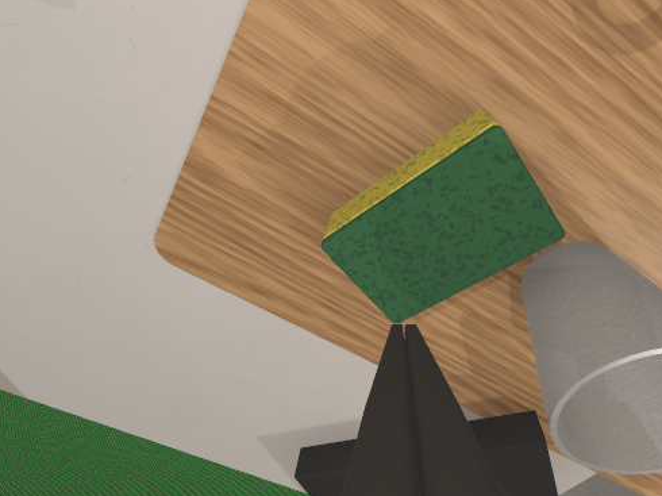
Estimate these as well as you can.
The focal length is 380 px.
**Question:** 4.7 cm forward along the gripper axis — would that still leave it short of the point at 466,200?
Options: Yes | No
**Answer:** Yes

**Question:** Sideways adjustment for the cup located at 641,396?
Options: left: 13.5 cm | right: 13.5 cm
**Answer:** right: 13.5 cm

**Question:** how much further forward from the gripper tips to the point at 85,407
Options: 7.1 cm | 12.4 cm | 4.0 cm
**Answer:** 12.4 cm

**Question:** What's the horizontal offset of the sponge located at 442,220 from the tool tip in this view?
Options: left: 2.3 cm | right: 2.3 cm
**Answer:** right: 2.3 cm

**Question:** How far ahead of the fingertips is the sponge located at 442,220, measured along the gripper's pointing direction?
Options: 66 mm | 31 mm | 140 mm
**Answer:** 66 mm

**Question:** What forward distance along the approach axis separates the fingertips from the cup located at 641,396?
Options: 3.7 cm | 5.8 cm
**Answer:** 3.7 cm

